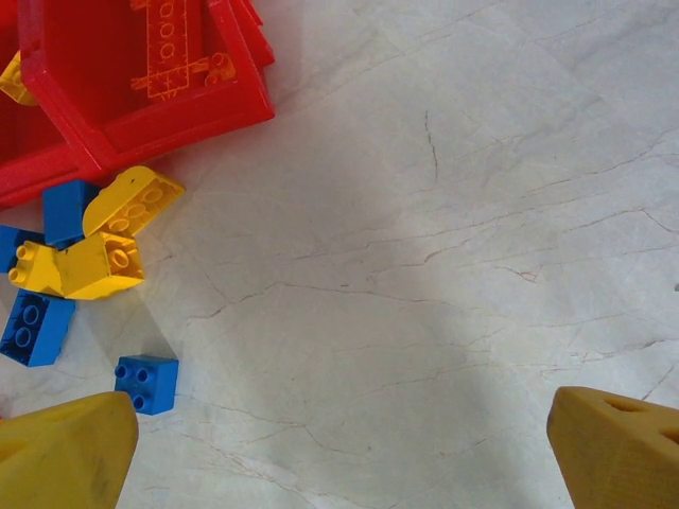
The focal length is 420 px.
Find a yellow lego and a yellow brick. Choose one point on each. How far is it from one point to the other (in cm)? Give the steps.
Yellow lego: at (140, 193), depth: about 26.5 cm
Yellow brick: at (102, 265), depth: about 26.3 cm
Difference across the image: about 5.2 cm
Depth difference = 26.5 - 26.3 = 0.2 cm
Straight-line distance = sqrt(difference across the image^2 + depth difference^2) = sqrt(5.2^2 + 0.2^2) = 5.2 cm
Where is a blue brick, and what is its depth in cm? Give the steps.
Location: (146, 376)
Edge pixels: (115, 380), (174, 388)
Span in pixels = sqrt((174 - 115)^2 + (388 - 380)^2) = 60 px
Physical span: about 3.6 cm
Depth = focal length * physical span / span in pixels = 420 * 3.6 / 60 = 25.2 cm
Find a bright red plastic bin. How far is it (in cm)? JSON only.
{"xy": [83, 47], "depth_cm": 26.1}
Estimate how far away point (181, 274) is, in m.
0.281
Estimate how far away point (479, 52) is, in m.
0.248
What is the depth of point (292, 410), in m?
0.247
